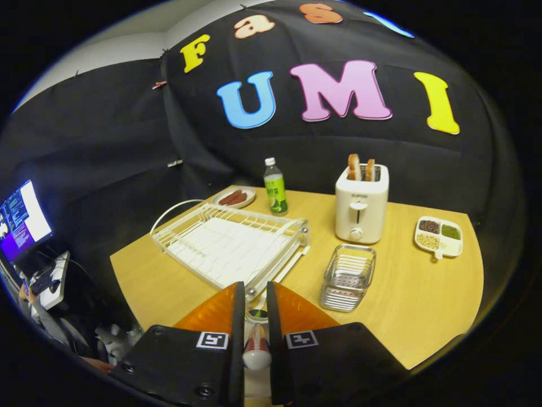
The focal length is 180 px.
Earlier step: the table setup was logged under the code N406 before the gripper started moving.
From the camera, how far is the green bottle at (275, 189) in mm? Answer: 561
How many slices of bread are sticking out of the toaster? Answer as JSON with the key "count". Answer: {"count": 2}
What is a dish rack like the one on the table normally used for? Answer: Holding washed dishes while they dry
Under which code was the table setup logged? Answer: The table setup was logged under the code N406.
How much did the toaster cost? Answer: The photo can't show what the toaster cost.
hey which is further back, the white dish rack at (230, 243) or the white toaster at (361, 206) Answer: white dish rack
